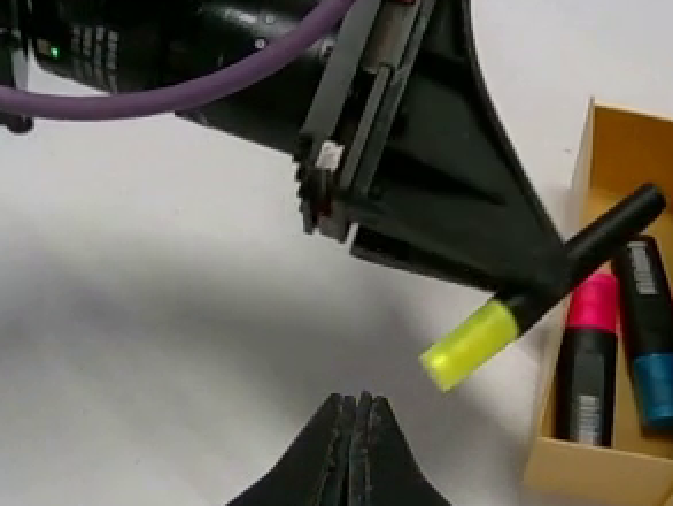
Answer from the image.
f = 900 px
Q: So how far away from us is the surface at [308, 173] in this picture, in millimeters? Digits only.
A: 298
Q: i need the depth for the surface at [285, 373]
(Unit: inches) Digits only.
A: 17.3
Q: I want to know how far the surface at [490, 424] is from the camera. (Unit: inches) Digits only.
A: 16.4
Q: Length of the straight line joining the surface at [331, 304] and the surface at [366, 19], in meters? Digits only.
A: 0.190
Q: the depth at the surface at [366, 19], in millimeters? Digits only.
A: 301
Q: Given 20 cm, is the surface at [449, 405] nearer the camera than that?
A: nope
